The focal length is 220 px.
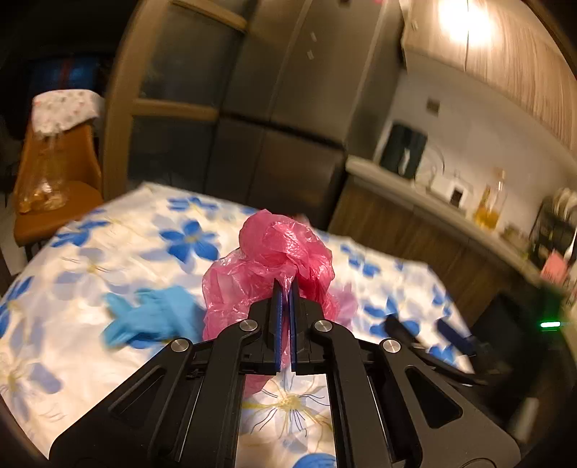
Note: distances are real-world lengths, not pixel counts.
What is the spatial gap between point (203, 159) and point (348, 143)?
83.3cm

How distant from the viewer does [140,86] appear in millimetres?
660

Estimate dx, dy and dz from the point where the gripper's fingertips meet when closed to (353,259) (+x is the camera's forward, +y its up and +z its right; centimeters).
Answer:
(28.2, -2.5, 13.2)

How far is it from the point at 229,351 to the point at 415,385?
6.6 cm

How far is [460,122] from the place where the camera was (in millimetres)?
942

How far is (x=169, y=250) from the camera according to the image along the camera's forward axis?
0.872 ft

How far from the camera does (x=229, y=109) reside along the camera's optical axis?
100.3 cm

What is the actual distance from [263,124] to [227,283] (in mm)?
945

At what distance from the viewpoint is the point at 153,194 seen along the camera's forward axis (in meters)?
0.412

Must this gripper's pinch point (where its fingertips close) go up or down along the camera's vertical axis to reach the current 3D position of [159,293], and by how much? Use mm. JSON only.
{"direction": "down", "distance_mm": 20}

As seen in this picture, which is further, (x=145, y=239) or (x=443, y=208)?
(x=443, y=208)

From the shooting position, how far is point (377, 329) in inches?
10.01

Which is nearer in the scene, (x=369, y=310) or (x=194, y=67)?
(x=369, y=310)

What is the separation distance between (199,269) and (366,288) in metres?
0.257

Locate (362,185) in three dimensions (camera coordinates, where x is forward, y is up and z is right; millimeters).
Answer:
(891, 186, 325)

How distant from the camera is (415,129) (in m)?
0.967

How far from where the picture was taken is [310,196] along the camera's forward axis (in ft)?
2.921

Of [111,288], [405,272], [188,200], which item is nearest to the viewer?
[111,288]

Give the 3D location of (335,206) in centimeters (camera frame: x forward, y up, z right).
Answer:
(99.2, 10.5, 22.7)

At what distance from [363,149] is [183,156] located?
0.964m

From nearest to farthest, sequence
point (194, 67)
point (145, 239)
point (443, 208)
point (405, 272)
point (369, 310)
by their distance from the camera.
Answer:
point (145, 239)
point (369, 310)
point (405, 272)
point (443, 208)
point (194, 67)

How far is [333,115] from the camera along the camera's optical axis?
2.452 feet

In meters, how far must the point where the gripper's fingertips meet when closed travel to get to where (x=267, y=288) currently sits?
0.018

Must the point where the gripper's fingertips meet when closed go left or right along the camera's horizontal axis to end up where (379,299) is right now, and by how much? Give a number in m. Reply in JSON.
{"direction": "right", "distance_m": 0.150}

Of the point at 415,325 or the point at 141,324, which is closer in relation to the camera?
the point at 141,324

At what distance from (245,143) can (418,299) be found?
37.61 inches

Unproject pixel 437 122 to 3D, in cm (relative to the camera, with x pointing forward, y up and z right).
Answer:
(103.2, 68.1, 96.3)
